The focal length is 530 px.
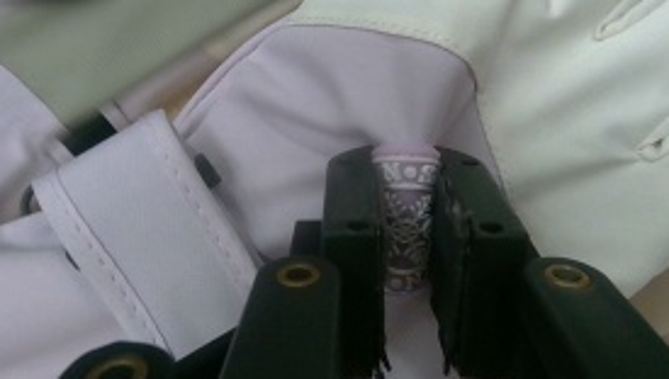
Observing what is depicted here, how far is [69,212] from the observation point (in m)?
0.095

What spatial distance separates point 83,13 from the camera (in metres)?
0.182

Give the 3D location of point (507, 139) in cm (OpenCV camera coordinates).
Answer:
(4.4, -1.3, 13.3)

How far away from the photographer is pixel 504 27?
117 millimetres

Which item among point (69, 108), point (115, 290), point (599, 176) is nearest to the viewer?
point (115, 290)

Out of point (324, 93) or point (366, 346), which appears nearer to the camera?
point (366, 346)

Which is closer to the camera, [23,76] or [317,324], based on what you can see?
[317,324]

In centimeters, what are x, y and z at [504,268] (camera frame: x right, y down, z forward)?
(2.5, 1.2, 7.7)

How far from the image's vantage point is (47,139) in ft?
0.547

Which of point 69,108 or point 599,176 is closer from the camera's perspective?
point 599,176

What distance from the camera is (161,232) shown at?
0.096m

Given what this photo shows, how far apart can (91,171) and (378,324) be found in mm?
59

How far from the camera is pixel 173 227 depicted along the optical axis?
0.096 m

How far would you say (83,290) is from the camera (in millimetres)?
112

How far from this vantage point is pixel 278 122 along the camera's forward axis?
0.387 ft

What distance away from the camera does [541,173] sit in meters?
0.141

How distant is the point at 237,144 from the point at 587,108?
8.7 centimetres

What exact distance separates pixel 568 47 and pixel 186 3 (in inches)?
5.14

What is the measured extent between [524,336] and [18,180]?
6.09 inches

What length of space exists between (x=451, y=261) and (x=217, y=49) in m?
0.137

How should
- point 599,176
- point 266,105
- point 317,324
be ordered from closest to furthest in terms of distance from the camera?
point 317,324
point 266,105
point 599,176

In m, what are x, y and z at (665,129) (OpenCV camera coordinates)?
(0.092, -0.017, 0.143)
